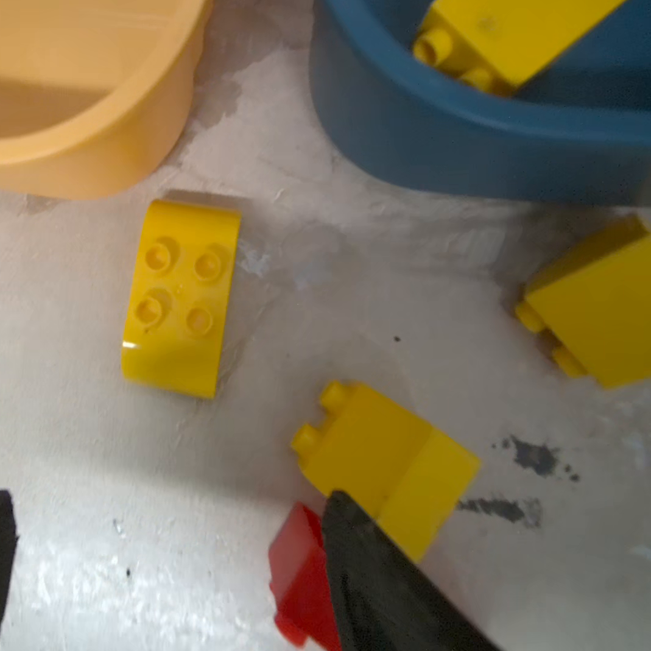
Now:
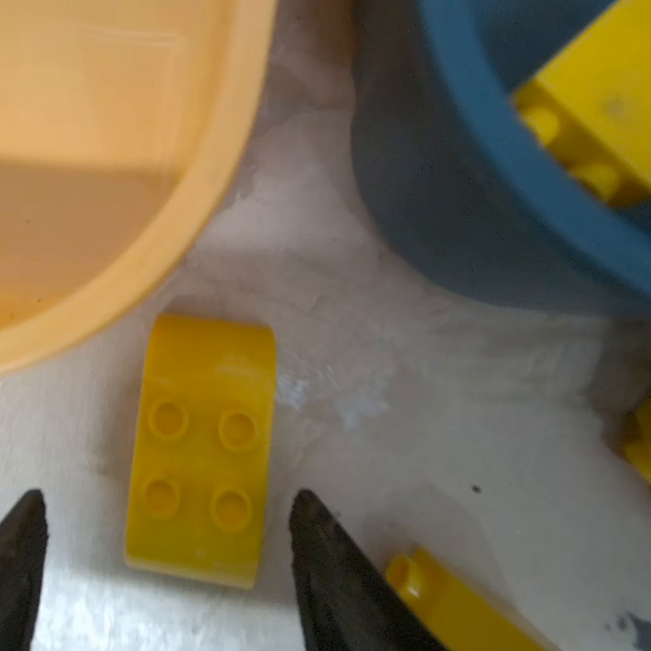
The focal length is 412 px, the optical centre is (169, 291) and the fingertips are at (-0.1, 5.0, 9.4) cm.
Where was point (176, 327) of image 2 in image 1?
[167, 206]
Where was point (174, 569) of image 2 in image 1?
[157, 382]
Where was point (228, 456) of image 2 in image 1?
[199, 283]
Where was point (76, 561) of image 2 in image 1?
[87, 382]
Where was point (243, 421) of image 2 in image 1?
[211, 259]
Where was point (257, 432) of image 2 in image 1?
[221, 266]
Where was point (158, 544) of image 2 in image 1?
[145, 351]
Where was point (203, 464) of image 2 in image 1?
[180, 292]
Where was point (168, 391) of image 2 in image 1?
[157, 241]
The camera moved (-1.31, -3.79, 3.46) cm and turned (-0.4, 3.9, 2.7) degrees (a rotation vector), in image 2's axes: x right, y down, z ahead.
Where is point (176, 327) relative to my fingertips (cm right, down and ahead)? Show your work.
Same point in image 1: (167, 206)
Lens distortion: small
Corrected for the turn = (167, 206) rotated by (0.4, -3.9, -2.7) degrees = (135, 204)
Disparity in y = 204 - 327 = -123 px
Pixels from centre = 204 - 291 = -87 px
Depth = (focal length · move down - pixels from centre · move ahead) / disparity = (412 · (-3.79) - (-87) · 3.46) / (-123) = (-1561.48 - (-301.02)) / (-123) = -1260.46 / (-123) = 10.2 cm
Right of the camera = (x - centre x) · depth / focal length = (176 - 169) · 10.2 / 412 = 0.2 cm
Down from the camera = (y - centre y) · depth / focal length = (327 - 291) · 10.2 / 412 = 0.9 cm
Offset = (right, down, depth) - fingertips = (0.2, 0.9, 10.2) - (-0.1, 5.0, 9.4) = (0.3, -4.1, 0.8) cm
If I closed now, would that point be between the fingertips? no
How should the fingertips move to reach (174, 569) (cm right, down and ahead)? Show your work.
Same point in image 1: (157, 382)
Lens distortion: small
Corrected for the turn = (157, 382) rotated by (0.4, -3.9, -2.7) degrees = (133, 380)
Disparity in y = 380 - 569 = -189 px
Pixels from centre = 380 - 291 = 89 px
Depth = (focal length · move down - pixels from centre · move ahead) / disparity = (412 · (-3.79) - 89 · 3.46) / (-189) = (-1561.48 - 307.94) / (-189) = -1869.42 / (-189) = 9.9 cm
Right of the camera ≈ 0.1 cm
Down from the camera ≈ 6.3 cm
Offset = (right, down, depth) - fingertips = (0.1, 6.3, 9.9) - (-0.1, 5.0, 9.4) = (0.2, 1.3, 0.5) cm
If I closed now, would that point be between the fingertips? maybe
